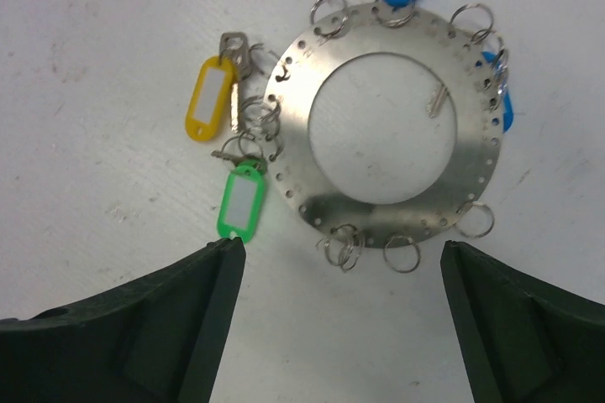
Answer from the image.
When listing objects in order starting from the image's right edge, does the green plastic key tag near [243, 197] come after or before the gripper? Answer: After
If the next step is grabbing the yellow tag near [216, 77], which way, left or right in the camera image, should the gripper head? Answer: Left
